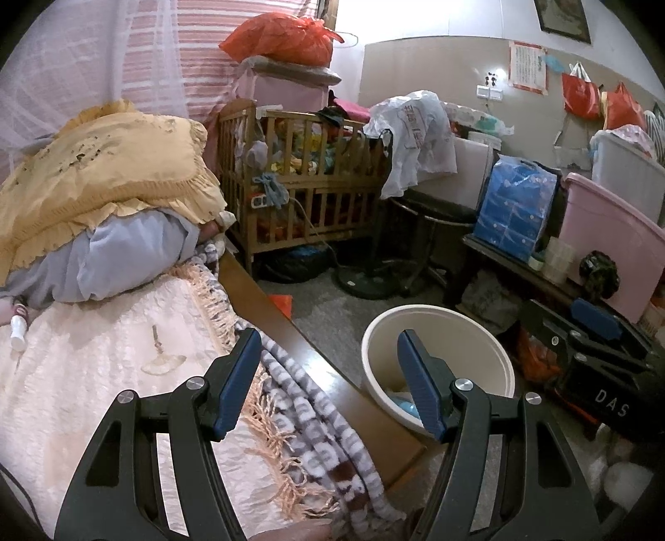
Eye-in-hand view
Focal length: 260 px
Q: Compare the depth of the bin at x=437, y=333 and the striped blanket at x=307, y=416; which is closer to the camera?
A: The striped blanket, I think.
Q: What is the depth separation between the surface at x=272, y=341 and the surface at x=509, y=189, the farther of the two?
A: The surface at x=509, y=189 is farther by 17 inches.
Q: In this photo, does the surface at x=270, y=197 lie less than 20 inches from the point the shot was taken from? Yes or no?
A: no
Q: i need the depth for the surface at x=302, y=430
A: It's roughly 9 inches from the lens.
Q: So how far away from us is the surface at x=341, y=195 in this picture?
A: Roughly 49 inches.
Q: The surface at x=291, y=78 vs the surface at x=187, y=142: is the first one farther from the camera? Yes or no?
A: yes
